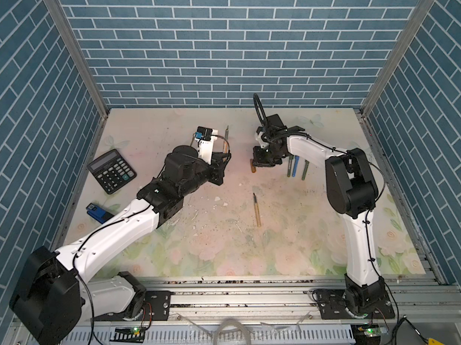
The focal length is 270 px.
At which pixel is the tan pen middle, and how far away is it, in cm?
(255, 203), 94.9 cm
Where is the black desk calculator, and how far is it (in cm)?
(110, 170), 100.7 cm
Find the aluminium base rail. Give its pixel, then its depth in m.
(233, 312), 0.746 m
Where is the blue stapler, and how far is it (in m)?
(93, 210), 0.892 m
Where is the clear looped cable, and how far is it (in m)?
(238, 323), 0.740 m
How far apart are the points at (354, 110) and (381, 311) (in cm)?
80.7
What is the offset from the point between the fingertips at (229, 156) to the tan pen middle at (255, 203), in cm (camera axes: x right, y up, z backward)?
9.5, -17.6, -17.2
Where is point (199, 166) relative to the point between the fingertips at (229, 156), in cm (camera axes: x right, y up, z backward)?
-7.4, -1.7, 9.9
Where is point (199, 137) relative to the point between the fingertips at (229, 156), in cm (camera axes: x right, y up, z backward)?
-7.3, 5.5, 11.3
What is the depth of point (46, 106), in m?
0.867
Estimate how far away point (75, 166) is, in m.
1.044
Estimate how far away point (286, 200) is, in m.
0.968
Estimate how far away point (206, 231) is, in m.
0.891
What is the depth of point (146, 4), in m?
0.904
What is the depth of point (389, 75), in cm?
110.2
